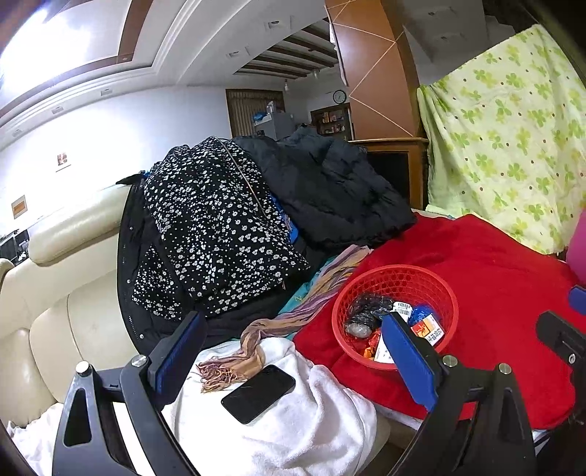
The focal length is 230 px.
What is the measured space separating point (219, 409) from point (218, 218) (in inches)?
16.17

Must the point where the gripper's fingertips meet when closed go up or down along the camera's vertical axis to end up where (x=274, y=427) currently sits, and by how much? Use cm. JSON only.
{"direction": "down", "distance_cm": 26.9}

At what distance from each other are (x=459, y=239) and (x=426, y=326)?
0.615 m

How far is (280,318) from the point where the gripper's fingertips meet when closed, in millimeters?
429

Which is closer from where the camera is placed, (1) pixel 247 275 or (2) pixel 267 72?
(1) pixel 247 275

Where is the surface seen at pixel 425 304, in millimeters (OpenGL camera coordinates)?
(291, -116, -422)

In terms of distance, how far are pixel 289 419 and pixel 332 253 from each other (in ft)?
1.474

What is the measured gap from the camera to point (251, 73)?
336.1 cm

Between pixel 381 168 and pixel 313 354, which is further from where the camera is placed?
pixel 381 168

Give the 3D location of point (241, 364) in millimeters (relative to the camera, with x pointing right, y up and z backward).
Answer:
(-105, -237, -422)

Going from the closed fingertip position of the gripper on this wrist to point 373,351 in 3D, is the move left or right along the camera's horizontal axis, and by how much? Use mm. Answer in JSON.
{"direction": "right", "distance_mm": 148}

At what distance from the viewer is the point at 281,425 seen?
0.998ft

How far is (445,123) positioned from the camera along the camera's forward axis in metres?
0.873

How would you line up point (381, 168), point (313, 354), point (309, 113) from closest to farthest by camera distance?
point (313, 354) < point (381, 168) < point (309, 113)

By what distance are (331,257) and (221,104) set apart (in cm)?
446.9

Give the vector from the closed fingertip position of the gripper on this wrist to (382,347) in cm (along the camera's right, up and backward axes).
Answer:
(16.0, -13.4, -21.8)

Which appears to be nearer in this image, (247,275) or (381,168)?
(247,275)

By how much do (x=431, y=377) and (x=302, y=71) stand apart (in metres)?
5.378

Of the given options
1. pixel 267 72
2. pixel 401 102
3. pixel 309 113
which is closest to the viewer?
pixel 401 102

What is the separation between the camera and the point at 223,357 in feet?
1.415

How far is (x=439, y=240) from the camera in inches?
28.40

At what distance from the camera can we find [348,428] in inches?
11.66

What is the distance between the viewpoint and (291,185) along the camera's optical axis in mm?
595

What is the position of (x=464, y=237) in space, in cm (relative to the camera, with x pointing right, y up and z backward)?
(68.0, 5.7, -69.4)

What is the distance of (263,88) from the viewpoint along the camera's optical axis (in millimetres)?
4137

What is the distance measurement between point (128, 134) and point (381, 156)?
3.818 meters

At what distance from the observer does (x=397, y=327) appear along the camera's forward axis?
0.311 ft
